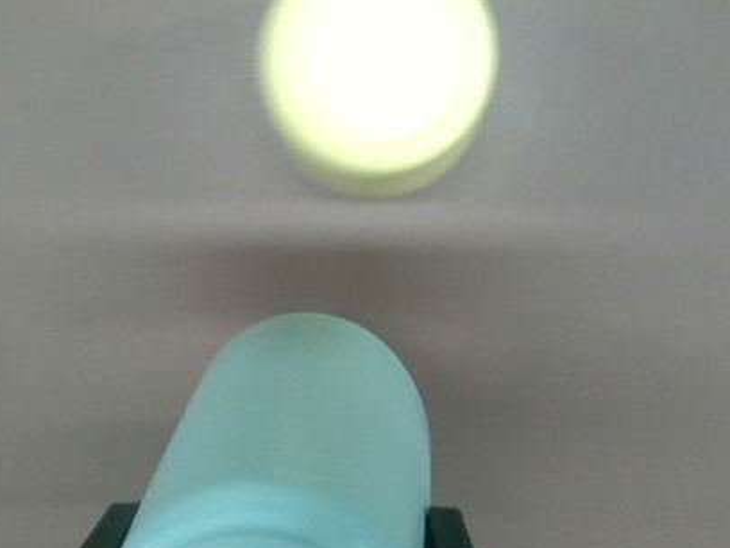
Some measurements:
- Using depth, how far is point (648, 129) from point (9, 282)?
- Roughly 9.6 inches.
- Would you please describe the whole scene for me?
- A pale blue, rounded object is at the bottom of the view, with a dark piece showing on each side of it. Above it is a very bright, yellowish-green round shape. The background is a plain, blurry grey with a darker shadowy band across it.
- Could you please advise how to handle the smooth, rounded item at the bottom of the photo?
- Keep a gentle but steady hold on it so that its smooth surface doesn't slip.
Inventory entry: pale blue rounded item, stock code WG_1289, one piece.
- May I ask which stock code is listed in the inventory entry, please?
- WG_1289
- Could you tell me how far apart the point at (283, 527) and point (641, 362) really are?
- It comes to 7.4 inches.
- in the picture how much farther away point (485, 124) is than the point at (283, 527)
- It's 5.3 inches deeper.
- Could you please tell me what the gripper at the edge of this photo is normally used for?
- It is normally used for grasping and holding objects.
